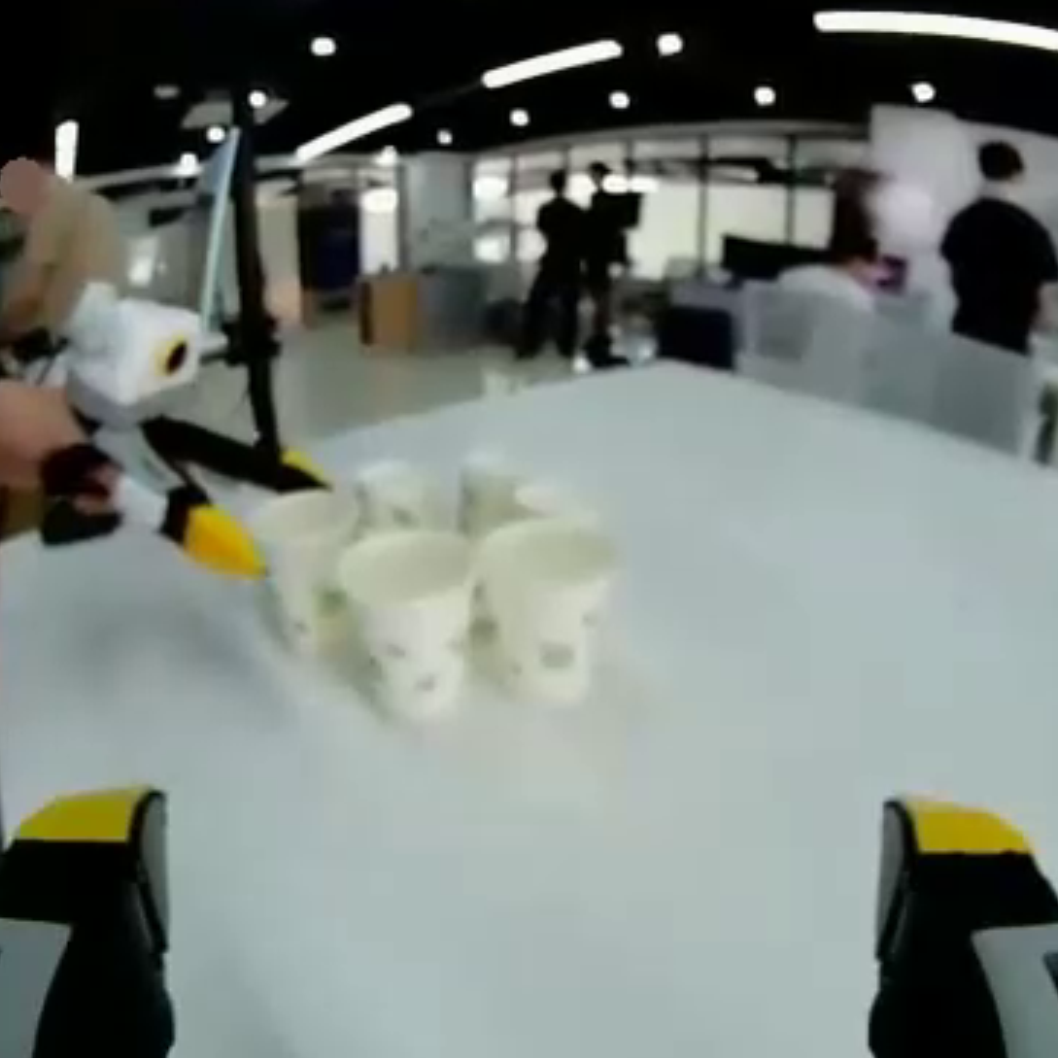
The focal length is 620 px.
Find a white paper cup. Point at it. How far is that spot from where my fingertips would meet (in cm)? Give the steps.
Where the fingertips would meet: at (568, 782), depth ~ 12.8 cm
White paper cup: at (406, 581), depth ~ 31.5 cm
Forward = object depth - fingertip depth = 31.5 - 12.8 = 18.7 cm
Right of the fingertips ~ -6.8 cm
Down from the fingertips ~ -2.9 cm
Straight-line distance = sqrt(forward**2 + right**2 + down**2) = sqrt(18.7**2 + (-6.8)**2 + (-2.9)**2) = 20.1 cm
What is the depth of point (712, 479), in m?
0.654
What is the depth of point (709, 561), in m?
0.486
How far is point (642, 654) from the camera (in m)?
0.380
